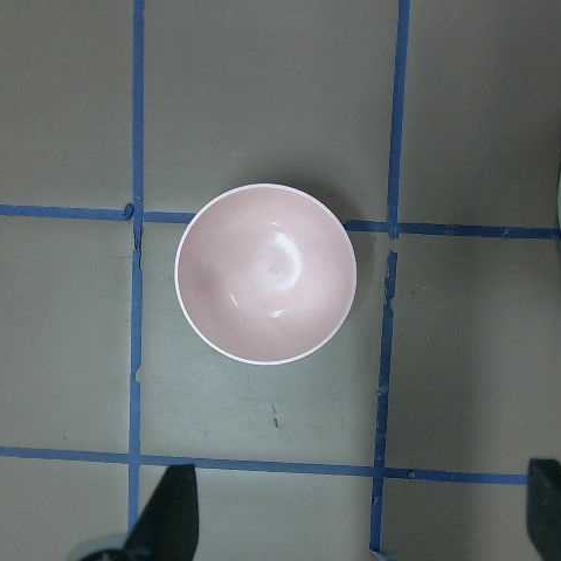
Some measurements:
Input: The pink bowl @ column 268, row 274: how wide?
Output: 15.0 cm
